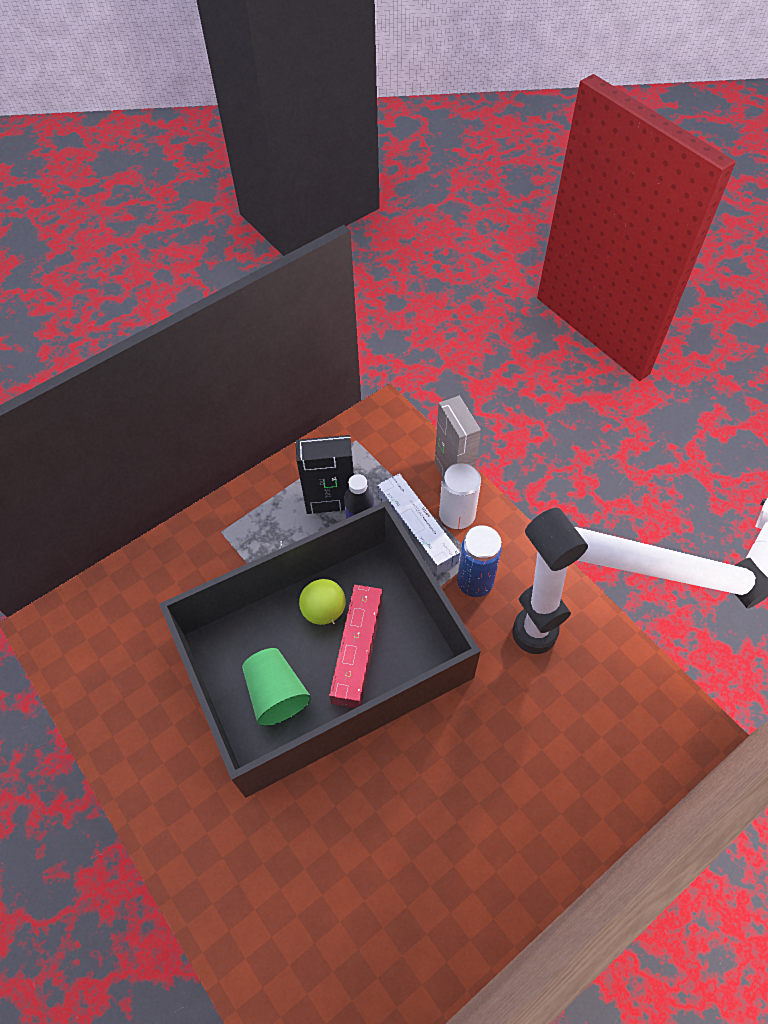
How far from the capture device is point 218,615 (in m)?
1.346

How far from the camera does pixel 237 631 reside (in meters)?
1.344

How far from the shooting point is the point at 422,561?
1275 mm

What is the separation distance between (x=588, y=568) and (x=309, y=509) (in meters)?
0.949

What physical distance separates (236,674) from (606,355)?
5.495 ft

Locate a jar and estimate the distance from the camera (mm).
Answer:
[479, 561], 1263 mm

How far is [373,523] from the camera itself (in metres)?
1.354

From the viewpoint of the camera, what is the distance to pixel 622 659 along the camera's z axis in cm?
131.3

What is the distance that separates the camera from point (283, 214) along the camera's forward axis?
2.584m

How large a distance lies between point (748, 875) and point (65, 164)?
3149 mm

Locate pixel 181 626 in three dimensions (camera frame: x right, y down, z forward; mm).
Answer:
(-332, 188, 1315)

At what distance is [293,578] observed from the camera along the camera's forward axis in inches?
53.98

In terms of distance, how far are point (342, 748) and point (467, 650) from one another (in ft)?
0.814

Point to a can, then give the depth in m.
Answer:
[459,495], 1.343 m

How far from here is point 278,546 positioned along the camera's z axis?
143.0 centimetres

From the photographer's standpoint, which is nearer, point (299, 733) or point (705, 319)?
point (299, 733)

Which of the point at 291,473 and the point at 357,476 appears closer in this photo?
the point at 357,476

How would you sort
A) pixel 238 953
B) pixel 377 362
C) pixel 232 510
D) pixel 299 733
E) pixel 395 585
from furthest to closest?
pixel 377 362, pixel 232 510, pixel 395 585, pixel 299 733, pixel 238 953

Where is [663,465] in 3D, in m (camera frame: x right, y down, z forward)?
(0.790, -0.131, 2.267)
